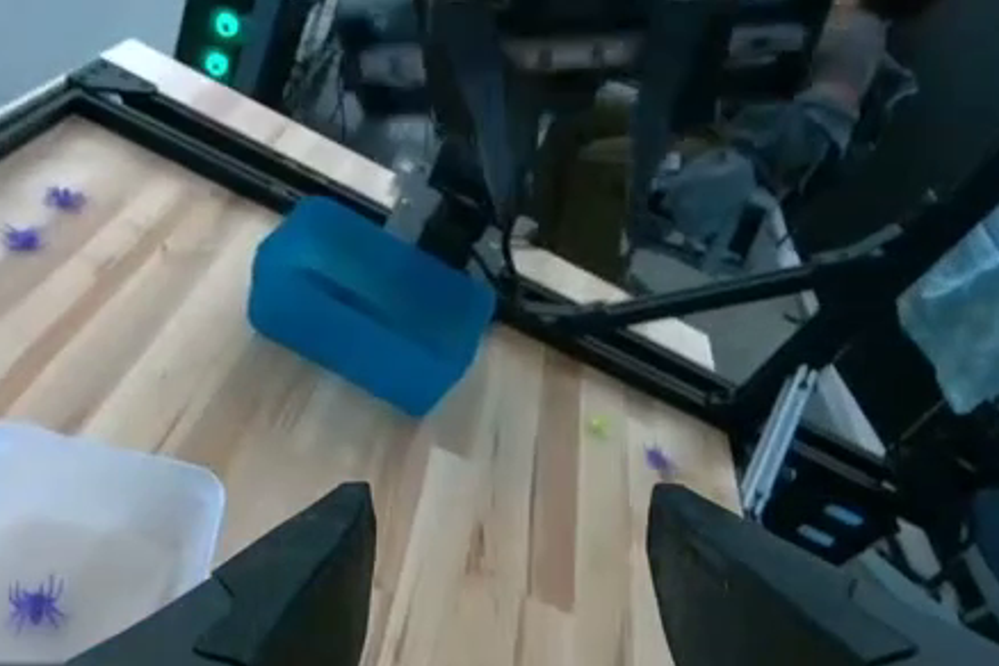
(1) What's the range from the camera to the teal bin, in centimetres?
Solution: approximately 54.9 centimetres
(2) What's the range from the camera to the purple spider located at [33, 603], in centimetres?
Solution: approximately 37.8 centimetres
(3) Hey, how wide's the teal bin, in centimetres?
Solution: approximately 18.1 centimetres
